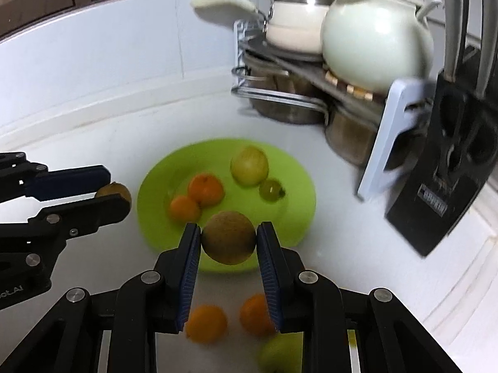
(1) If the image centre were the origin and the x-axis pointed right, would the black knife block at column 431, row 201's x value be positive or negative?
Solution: Positive
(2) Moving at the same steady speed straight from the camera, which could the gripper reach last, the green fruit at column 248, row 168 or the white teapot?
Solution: The green fruit
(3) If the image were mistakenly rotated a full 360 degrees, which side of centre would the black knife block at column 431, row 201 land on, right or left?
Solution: Right
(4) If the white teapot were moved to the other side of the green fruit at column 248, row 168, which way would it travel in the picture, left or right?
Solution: Left
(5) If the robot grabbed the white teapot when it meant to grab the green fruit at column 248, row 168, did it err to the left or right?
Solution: Right
